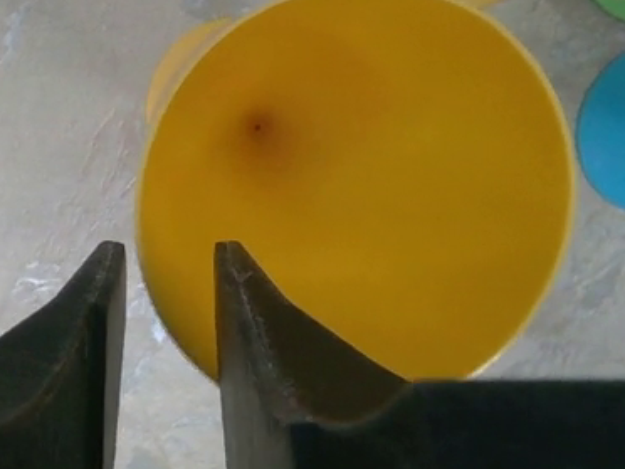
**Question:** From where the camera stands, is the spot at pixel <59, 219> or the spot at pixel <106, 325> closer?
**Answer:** spot at pixel <106, 325>

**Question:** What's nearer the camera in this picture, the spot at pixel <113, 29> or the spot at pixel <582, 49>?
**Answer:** spot at pixel <113, 29>

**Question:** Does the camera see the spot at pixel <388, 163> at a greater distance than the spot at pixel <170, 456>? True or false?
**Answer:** False.

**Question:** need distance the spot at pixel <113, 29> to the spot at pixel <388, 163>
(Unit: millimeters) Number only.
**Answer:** 145

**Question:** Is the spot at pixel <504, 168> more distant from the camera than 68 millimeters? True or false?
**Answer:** True.

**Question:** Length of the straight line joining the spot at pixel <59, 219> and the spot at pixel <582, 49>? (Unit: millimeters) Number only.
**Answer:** 228

